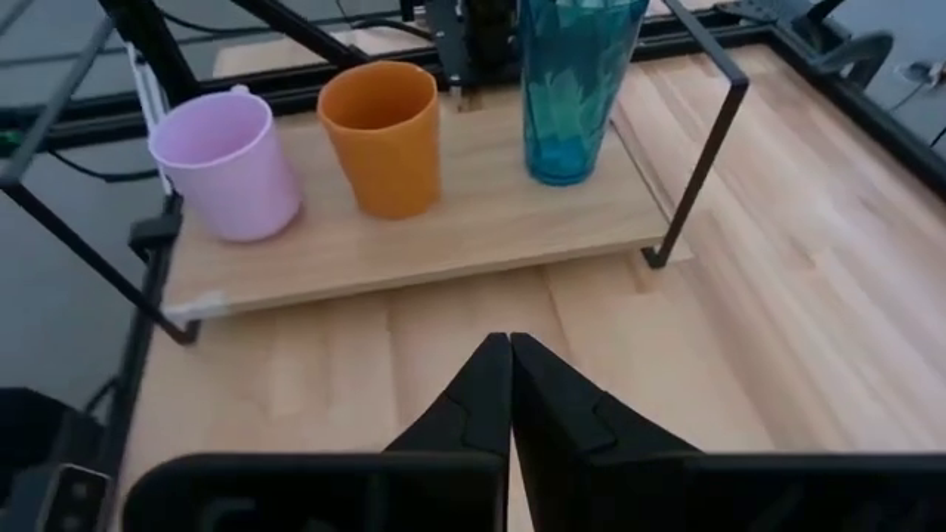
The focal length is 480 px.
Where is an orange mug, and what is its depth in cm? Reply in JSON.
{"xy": [382, 136], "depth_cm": 32.8}
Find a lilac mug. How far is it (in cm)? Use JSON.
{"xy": [222, 163], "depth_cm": 32.6}
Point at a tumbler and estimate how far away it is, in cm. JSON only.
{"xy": [569, 82], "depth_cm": 33.4}
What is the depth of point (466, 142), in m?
0.464
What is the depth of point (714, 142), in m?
0.304
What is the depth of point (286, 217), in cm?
39.4
